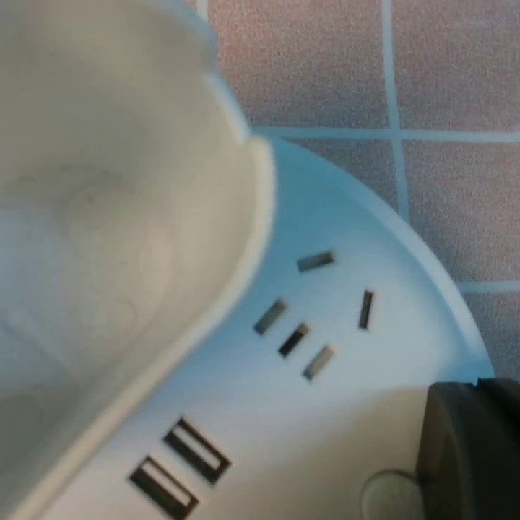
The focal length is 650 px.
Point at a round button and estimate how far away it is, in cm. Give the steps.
Location: (391, 497)
Edge pixels: (361, 495), (421, 495)
Apparent size = 421 − 361 = 60 px
Physical size ≈ 1.1 cm
Depth = focal length × physical size ÷ apparent size = 650 × 1.1 ÷ 60 = 11.9 cm
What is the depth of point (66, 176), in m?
0.11
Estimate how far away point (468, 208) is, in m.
0.16
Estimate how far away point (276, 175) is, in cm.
12.0
